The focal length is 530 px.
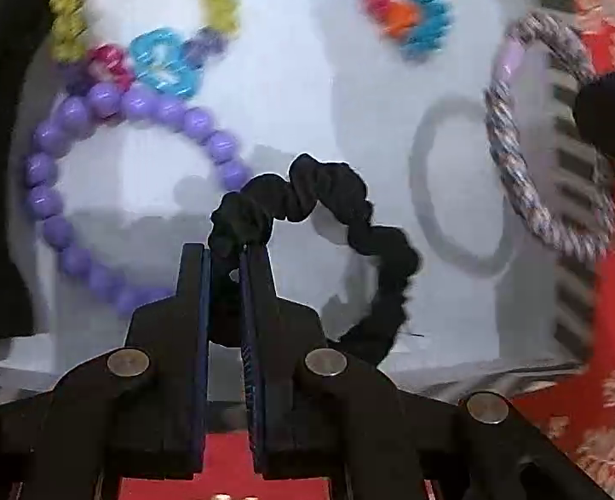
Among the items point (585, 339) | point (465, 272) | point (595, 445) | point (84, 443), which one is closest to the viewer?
point (84, 443)

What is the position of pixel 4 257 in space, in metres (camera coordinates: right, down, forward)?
(-0.072, 0.005, 0.112)

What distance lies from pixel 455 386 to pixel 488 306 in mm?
38

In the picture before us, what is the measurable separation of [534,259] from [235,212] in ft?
0.389

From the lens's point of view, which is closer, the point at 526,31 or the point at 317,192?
the point at 526,31

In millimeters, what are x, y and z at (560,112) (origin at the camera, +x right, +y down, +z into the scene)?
(94, -45, 173)

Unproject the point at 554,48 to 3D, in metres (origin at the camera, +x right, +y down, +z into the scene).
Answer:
(0.067, -0.049, 0.121)

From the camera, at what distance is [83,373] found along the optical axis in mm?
77

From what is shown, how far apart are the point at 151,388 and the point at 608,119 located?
4.90 inches

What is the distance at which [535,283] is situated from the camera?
0.182 metres

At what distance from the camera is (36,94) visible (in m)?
0.130

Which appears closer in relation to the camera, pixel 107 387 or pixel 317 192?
pixel 107 387

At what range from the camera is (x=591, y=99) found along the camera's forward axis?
0.124 m

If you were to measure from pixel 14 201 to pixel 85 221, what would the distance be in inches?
0.84

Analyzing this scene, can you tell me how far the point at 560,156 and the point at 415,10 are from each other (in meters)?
0.074

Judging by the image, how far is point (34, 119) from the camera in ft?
0.427

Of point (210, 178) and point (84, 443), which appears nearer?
point (84, 443)

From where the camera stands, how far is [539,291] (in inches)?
7.11

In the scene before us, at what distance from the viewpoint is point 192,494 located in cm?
15.0

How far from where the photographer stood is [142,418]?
76mm

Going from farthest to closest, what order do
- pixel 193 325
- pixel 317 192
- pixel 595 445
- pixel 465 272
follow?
1. pixel 595 445
2. pixel 465 272
3. pixel 317 192
4. pixel 193 325

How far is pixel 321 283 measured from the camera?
0.163 m

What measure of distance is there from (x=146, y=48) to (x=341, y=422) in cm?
11.7
